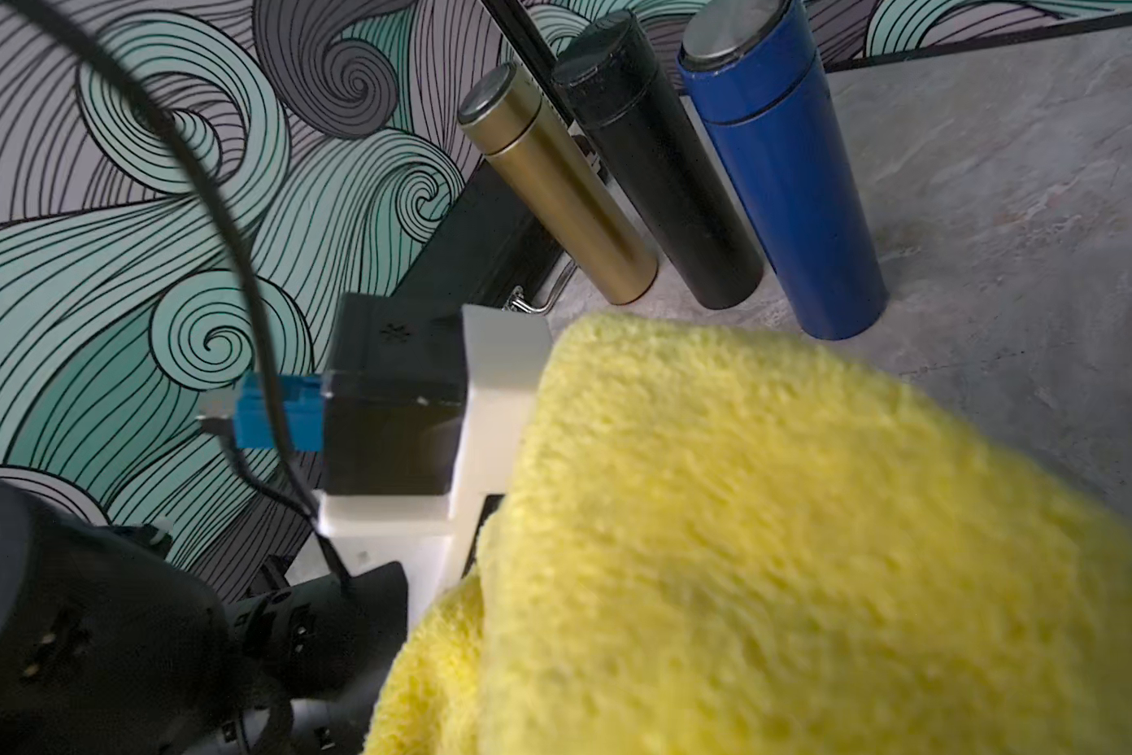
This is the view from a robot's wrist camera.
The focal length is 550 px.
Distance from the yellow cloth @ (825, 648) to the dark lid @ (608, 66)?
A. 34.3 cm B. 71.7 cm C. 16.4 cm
A
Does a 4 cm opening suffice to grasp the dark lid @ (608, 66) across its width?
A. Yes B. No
B
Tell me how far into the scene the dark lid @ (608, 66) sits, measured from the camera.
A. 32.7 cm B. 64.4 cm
A
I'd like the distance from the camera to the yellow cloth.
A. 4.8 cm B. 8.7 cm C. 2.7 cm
A
